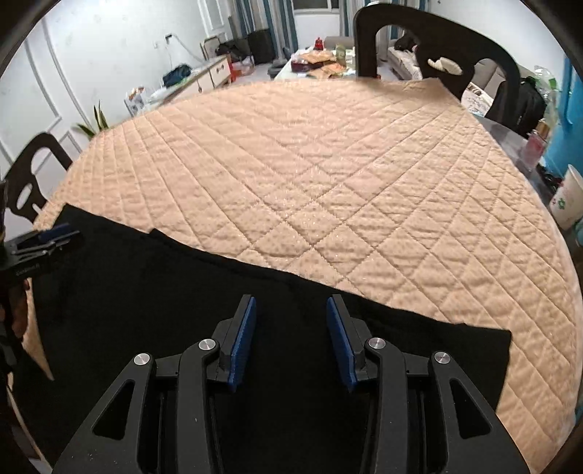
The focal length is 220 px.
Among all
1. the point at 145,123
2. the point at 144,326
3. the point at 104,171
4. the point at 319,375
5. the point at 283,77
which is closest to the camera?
the point at 319,375

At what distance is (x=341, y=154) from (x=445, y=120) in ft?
0.630

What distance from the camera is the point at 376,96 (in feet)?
0.875

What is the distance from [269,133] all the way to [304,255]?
15.9cm

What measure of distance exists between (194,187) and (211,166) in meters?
0.032

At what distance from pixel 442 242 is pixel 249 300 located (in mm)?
143

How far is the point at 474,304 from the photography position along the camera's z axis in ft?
0.370

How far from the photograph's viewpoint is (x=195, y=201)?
0.630 ft

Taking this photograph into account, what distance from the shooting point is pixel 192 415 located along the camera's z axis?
4.5cm

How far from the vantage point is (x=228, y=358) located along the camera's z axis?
72 millimetres

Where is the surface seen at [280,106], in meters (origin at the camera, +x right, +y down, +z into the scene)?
(-0.013, -0.191, 0.269)

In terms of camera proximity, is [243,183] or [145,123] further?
[145,123]

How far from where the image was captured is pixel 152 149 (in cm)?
26.6

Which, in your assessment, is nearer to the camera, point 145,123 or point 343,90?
point 343,90

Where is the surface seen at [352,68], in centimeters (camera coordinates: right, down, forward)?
(40.4, -111.9, 106.0)

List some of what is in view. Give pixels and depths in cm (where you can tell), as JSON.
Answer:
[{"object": "paper cup", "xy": [568, 201]}, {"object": "pants", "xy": [153, 284], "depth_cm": 14.8}]

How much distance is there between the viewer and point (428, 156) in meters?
0.189

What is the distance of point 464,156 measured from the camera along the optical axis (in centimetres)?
18.3
